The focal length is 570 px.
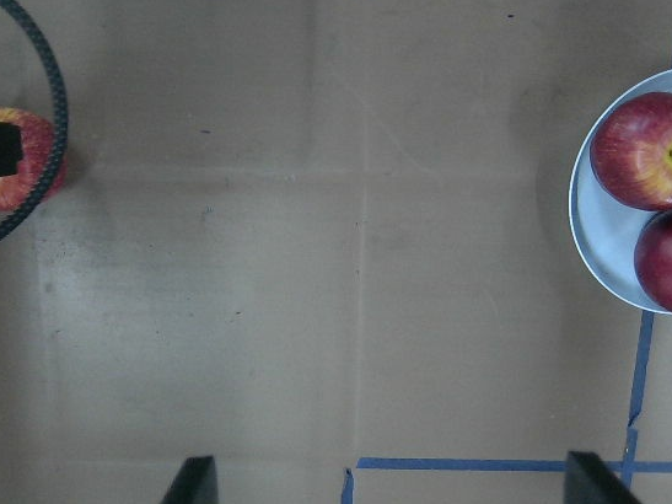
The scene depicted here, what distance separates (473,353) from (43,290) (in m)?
0.345

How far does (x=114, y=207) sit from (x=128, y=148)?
0.152 feet

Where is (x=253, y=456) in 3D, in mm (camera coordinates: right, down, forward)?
(-69, 171, 474)

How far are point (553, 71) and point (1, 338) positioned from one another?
0.474m

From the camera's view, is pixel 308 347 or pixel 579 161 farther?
pixel 308 347

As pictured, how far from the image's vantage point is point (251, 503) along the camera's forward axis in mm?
482

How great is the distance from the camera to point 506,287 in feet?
1.475

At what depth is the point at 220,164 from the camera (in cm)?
43.4

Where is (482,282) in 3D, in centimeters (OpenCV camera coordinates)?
(11.6, 2.4, 44.9)

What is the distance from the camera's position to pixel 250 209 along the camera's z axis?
0.440 metres

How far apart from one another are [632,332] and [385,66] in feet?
0.943

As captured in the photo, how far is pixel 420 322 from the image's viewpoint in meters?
0.455

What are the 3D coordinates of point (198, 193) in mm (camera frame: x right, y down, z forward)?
(-105, -44, 438)

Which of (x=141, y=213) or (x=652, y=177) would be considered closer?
(x=652, y=177)

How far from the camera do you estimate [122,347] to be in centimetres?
45.8

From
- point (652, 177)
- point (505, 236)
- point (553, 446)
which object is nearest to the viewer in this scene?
point (652, 177)

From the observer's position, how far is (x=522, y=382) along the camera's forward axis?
1.520ft

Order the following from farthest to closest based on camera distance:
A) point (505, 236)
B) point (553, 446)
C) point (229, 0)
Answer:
point (553, 446), point (505, 236), point (229, 0)

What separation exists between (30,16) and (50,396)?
0.292 m

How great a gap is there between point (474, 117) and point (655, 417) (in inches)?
11.47

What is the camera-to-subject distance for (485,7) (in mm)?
415

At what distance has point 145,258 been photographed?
446 millimetres

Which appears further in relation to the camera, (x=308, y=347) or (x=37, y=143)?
(x=308, y=347)
